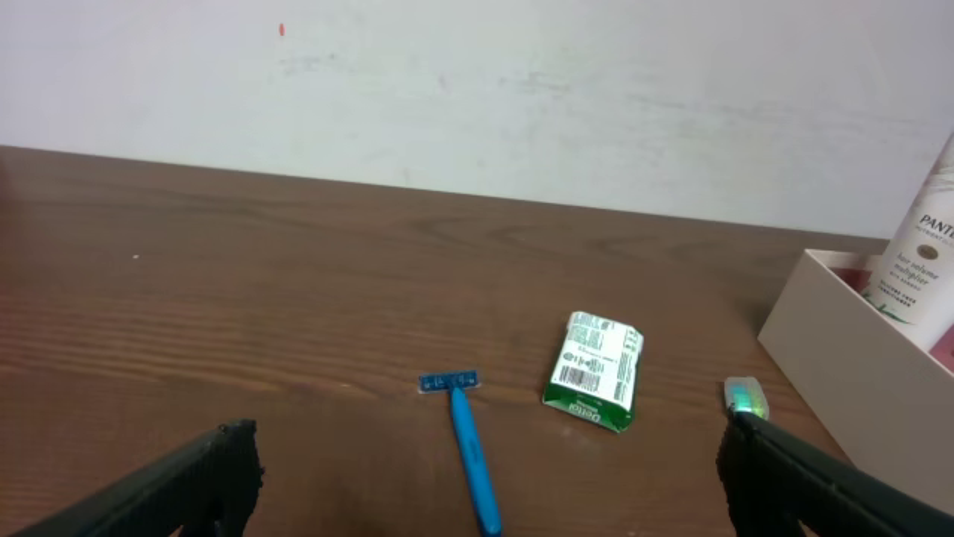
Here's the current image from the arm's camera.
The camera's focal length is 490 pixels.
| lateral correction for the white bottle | 27.2 cm right |
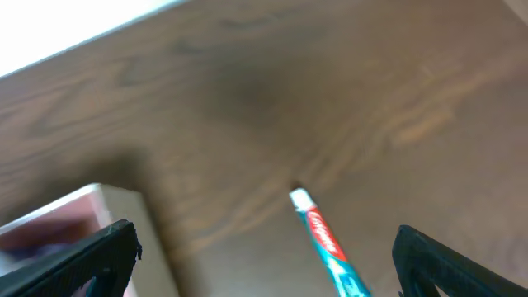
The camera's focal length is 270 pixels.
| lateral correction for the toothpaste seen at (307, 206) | 5.1 cm right |
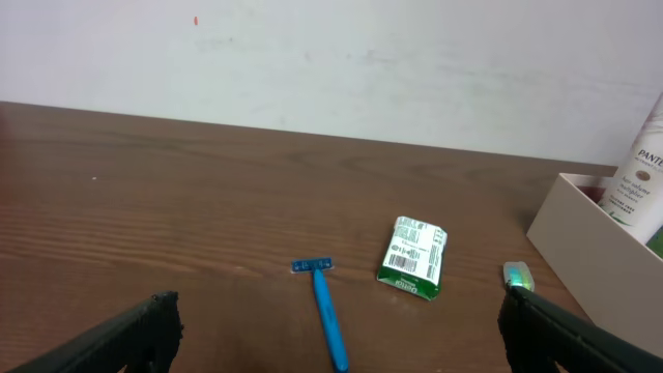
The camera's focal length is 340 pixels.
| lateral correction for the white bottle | 27.2 cm right |
